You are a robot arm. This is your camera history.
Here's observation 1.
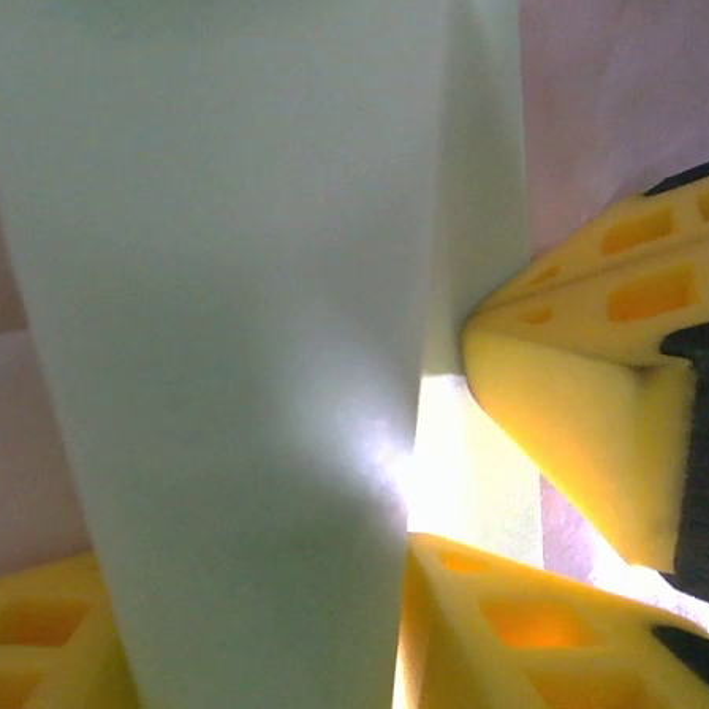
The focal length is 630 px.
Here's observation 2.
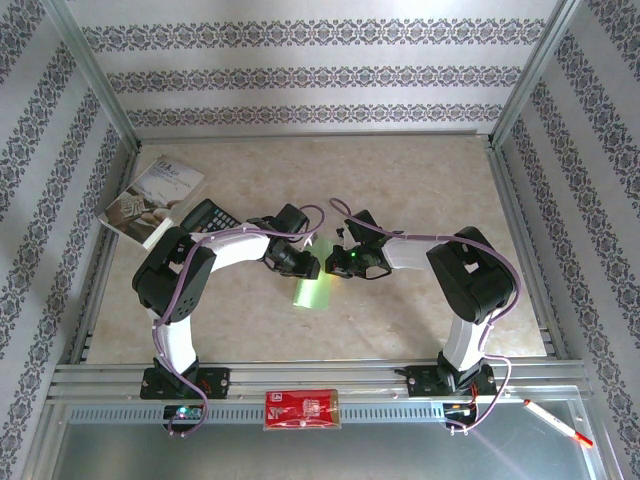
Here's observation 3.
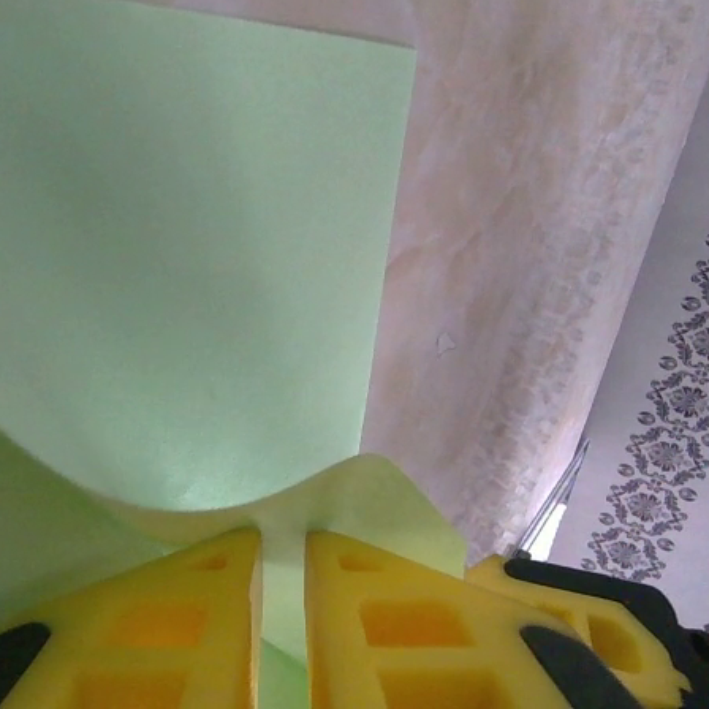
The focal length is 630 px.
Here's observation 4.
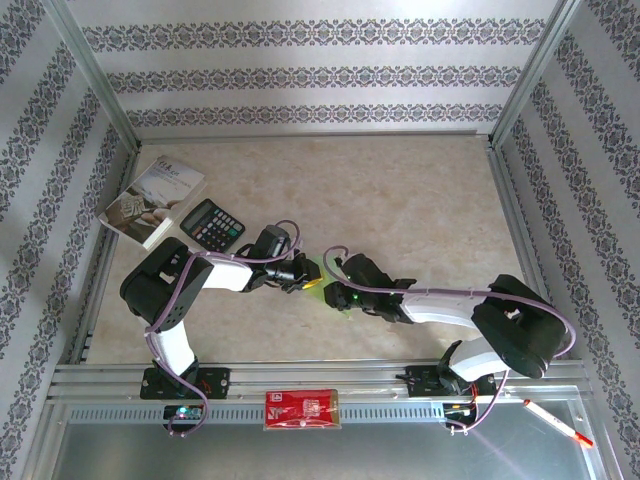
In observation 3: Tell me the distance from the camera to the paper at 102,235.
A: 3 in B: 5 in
A: 3 in
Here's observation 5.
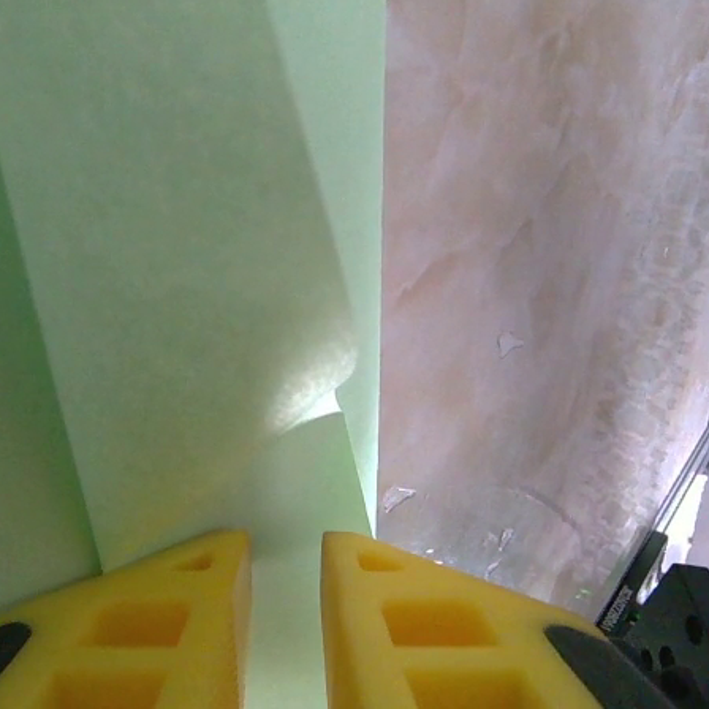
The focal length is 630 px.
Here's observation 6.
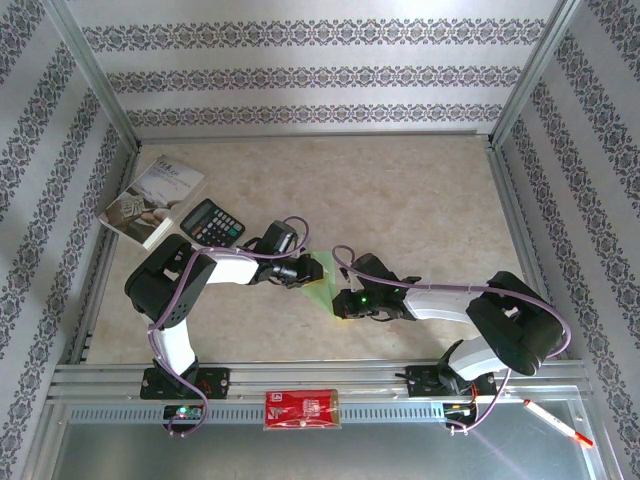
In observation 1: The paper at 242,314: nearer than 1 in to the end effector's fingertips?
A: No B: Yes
A: No
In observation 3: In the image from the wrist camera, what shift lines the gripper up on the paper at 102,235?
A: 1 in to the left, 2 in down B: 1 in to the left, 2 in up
B: 1 in to the left, 2 in up
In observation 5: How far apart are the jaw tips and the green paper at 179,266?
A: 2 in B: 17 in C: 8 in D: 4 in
A: 2 in
